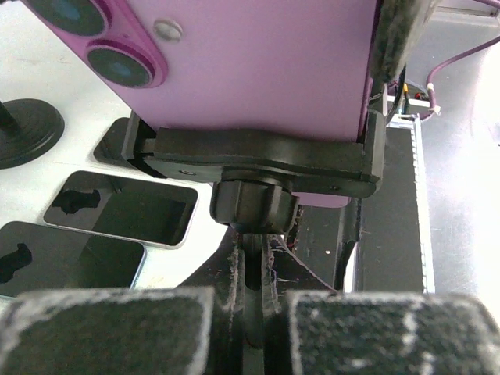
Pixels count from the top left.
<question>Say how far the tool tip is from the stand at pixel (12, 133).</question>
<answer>0.395 metres.</answer>
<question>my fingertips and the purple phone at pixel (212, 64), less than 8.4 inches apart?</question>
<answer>Yes.</answer>
